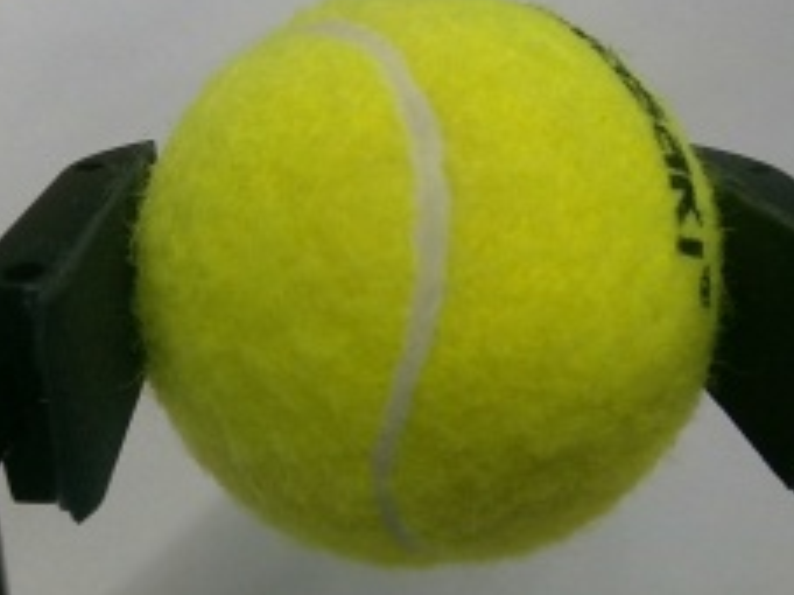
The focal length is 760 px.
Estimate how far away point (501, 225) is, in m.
0.075
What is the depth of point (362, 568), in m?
0.184
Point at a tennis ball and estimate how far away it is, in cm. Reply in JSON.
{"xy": [428, 232], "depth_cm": 7.5}
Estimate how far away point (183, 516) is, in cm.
18.4
